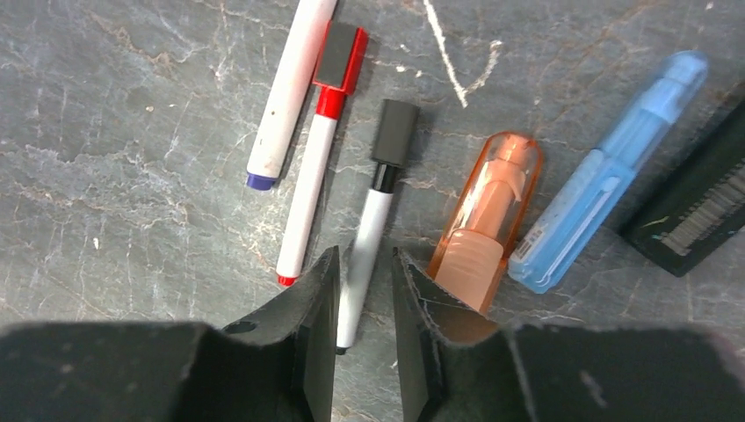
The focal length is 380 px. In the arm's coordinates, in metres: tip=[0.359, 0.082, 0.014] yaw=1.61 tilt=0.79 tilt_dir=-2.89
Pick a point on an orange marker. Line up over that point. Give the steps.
Orange marker: pixel (477, 242)
Spot straight below the gripper: (367, 254)
Gap right in the picture ≈ 0.041 m
Gap up in the picture ≈ 0.008 m
Picture right, in the arm's axes = (cos(yaw), sin(yaw)) = (cos(1.61), sin(1.61)) = (-0.039, 0.999)
Picture up, in the arm's axes = (-sin(yaw), cos(yaw)) = (-0.999, -0.039)
Move = gap right × picture right + gap up × picture up = 0.041 × (-0.039, 0.999) + 0.008 × (-0.999, -0.039) = (-0.010, 0.041) m
Target = tip + move = (0.359, 0.082) + (-0.010, 0.041) = (0.349, 0.123) m
Distance to move = √((-0.010)² + 0.041²) = 0.042 m
Lined up before moving (within 0.02 m)? 0.042 ≥ 0.02, so no
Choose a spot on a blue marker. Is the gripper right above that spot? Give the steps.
Blue marker: pixel (552, 245)
Spot straight below the gripper: (367, 254)
Gap right in the picture ≈ 0.063 m
Gap up in the picture ≈ 0.010 m
Picture right, in the arm's axes = (cos(yaw), sin(yaw)) = (cos(1.61), sin(1.61)) = (-0.039, 0.999)
Picture up, in the arm's axes = (-sin(yaw), cos(yaw)) = (-0.999, -0.039)
Move = gap right × picture right + gap up × picture up = 0.063 × (-0.039, 0.999) + 0.010 × (-0.999, -0.039) = (-0.012, 0.063) m
Target = tip + move = (0.359, 0.082) + (-0.012, 0.063) = (0.347, 0.145) m
Distance to move = √((-0.012)² + 0.063²) = 0.064 m
Lined up (within 0.02 m)? 0.064 ≥ 0.02, so no
